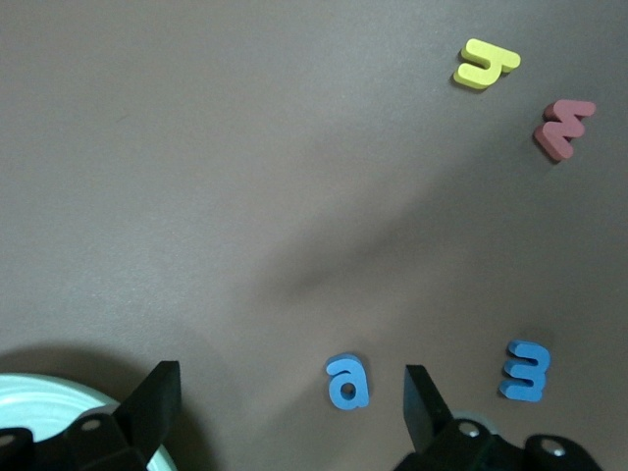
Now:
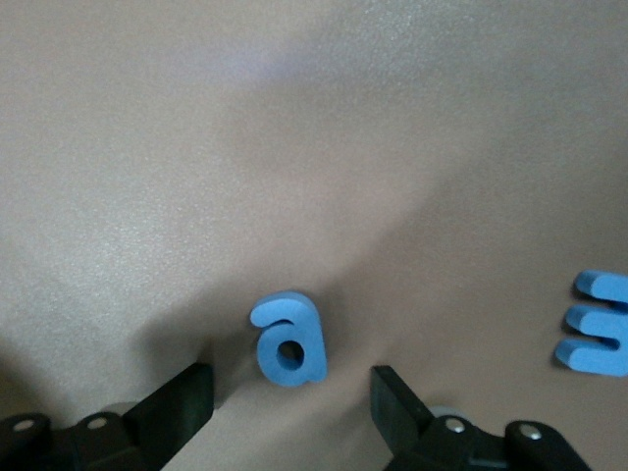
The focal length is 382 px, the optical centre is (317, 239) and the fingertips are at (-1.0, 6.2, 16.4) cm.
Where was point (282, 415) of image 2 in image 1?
[341, 427]
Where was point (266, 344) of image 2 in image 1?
[334, 384]
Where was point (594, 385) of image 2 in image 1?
[522, 407]
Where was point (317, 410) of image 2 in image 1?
[362, 424]
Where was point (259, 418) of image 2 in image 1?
[328, 428]
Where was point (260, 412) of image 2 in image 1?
[329, 425]
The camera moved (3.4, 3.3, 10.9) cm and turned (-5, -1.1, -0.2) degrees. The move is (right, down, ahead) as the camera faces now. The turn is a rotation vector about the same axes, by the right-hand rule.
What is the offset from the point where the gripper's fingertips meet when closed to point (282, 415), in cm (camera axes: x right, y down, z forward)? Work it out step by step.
Match in image 1: (341, 427)
Lens distortion: small
Corrected for the turn = (341, 427) rotated by (5, 1.1, 0.2) degrees = (347, 388)
Shift in x = 347 - 282 = 65 px
Pixels from centre = 347 - 317 = 30 px
Depth = (focal length · move right - pixels from centre · move ahead) / shift = (382 · 3.4 - 30 · 10.9) / 65 = (1298.8 - 327) / 65 = 971.8 / 65 = 15.0 cm
Right of the camera = (x - centre x) · depth / focal length = (282 - 317) · 15.0 / 382 = -1.4 cm
Down from the camera = (y - centre y) · depth / focal length = (415 - 239) · 15.0 / 382 = 6.9 cm
From the fingertips = (right, down, depth) - fingertips = (-1.4, 6.9, 15.0) - (-1.0, 6.2, 16.4) = (-0.4, 0.7, -1.4) cm
Is that point where the fingertips would close? yes
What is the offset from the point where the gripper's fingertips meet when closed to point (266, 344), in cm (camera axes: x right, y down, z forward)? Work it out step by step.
Match in image 1: (334, 384)
Lens distortion: small
Corrected for the turn = (334, 384) rotated by (5, 1.1, 0.2) degrees = (340, 347)
Shift in x = 340 - 266 = 74 px
Pixels from centre = 340 - 317 = 23 px
Depth = (focal length · move right - pixels from centre · move ahead) / shift = (382 · 3.4 - 23 · 10.9) / 74 = (1298.8 - 250.7) / 74 = 1048.1 / 74 = 14.2 cm
Right of the camera = (x - centre x) · depth / focal length = (266 - 317) · 14.2 / 382 = -1.9 cm
Down from the camera = (y - centre y) · depth / focal length = (344 - 239) · 14.2 / 382 = 3.9 cm
From the fingertips = (right, down, depth) - fingertips = (-1.9, 3.9, 14.2) - (-1.0, 6.2, 16.4) = (-0.9, -2.3, -2.2) cm
Is that point where the fingertips would close? no
